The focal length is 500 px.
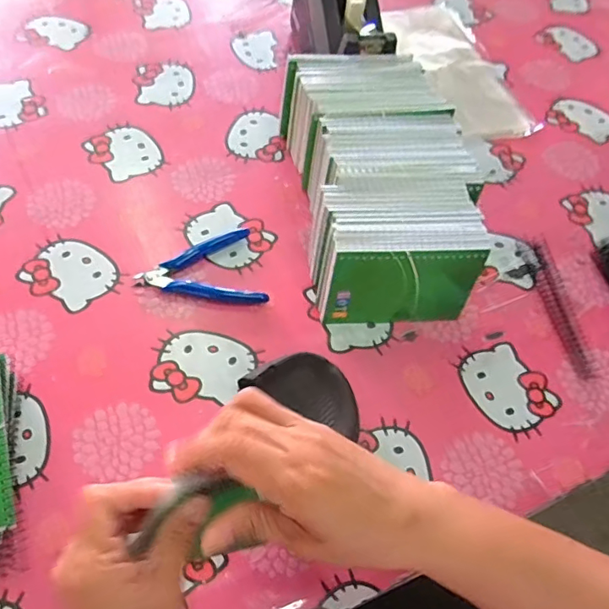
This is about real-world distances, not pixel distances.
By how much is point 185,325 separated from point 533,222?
15.21 inches

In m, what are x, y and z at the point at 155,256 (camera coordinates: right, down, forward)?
(-0.147, -0.044, 0.479)

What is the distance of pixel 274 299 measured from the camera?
1.554ft

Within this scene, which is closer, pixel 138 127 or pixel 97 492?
pixel 97 492

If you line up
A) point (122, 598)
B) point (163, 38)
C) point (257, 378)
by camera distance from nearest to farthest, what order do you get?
1. point (122, 598)
2. point (257, 378)
3. point (163, 38)

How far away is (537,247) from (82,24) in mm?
613

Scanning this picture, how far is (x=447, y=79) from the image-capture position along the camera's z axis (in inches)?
27.97

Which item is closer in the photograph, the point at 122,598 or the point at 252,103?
the point at 122,598

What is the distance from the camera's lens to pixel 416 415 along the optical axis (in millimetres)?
434

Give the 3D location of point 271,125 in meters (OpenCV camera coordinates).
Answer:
(-0.044, -0.202, 0.606)

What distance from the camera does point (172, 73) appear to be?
24.90 inches

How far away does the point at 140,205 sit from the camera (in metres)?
0.510

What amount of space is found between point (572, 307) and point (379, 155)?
0.773 feet

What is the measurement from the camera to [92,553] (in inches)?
8.58

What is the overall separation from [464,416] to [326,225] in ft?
0.663

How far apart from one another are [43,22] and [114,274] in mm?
414

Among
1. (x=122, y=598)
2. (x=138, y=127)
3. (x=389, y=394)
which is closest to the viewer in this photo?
(x=122, y=598)

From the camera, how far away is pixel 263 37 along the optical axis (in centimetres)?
69.7

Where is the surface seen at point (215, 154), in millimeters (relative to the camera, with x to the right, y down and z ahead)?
(-104, -163, 571)

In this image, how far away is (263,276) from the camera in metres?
0.487

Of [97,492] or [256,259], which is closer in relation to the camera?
[97,492]

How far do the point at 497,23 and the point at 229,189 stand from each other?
1.696 feet

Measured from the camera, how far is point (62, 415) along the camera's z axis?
1.240ft
